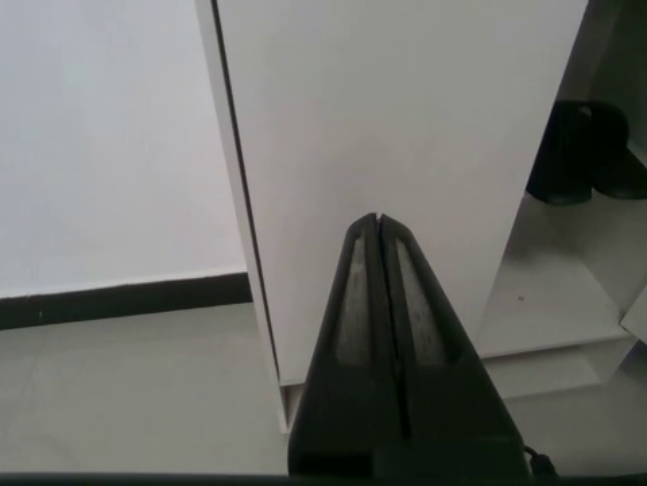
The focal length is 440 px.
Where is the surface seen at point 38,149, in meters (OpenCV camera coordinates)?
(-0.417, -0.137, 0.660)

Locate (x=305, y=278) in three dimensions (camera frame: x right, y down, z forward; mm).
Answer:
(-17, 35, 435)

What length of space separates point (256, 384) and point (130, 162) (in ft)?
1.381

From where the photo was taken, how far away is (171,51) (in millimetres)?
596

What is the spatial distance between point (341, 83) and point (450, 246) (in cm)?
21.0

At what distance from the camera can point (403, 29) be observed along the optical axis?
29.5 cm

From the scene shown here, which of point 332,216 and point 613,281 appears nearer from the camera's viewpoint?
point 332,216

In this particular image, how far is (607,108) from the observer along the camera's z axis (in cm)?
58.3

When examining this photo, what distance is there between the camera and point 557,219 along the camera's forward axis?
0.813m

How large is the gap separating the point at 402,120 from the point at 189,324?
66.2cm

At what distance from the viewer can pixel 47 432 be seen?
729mm

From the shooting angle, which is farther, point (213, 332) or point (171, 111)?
point (213, 332)

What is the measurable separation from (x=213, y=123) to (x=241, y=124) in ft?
1.230

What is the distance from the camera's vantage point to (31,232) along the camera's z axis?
752mm

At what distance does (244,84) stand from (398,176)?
0.485 feet

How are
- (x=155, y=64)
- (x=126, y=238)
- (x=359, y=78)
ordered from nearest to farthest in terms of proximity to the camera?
1. (x=359, y=78)
2. (x=155, y=64)
3. (x=126, y=238)

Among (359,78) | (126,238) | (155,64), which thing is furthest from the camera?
(126,238)

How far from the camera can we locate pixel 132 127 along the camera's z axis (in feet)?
2.152

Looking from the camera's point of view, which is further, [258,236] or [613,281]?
[613,281]

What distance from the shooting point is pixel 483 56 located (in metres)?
0.317

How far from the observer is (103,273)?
823 mm

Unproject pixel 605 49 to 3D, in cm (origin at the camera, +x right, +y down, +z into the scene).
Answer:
(43.6, -29.9, 65.7)

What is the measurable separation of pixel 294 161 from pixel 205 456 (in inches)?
21.71
